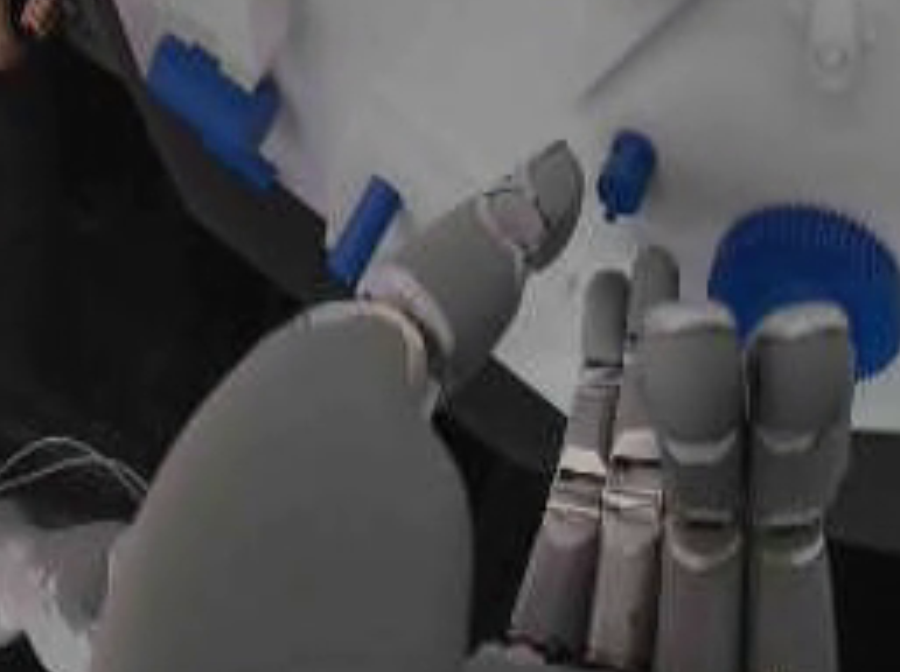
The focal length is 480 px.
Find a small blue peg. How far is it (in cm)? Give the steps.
Position in the image: (625, 173)
Endpoints: (607, 214), (644, 139)
Size in pixels = sqrt((644 - 607)**2 + (214 - 139)**2) = 84 px
Actual size ~ 2.0 cm
Depth = focal length * actual size / size in pixels = 480 * 2.0 / 84 = 11.4 cm
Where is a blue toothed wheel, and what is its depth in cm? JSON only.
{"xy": [817, 281], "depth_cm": 10.6}
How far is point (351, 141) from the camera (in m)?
0.183
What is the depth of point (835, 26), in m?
0.065
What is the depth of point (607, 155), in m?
0.135
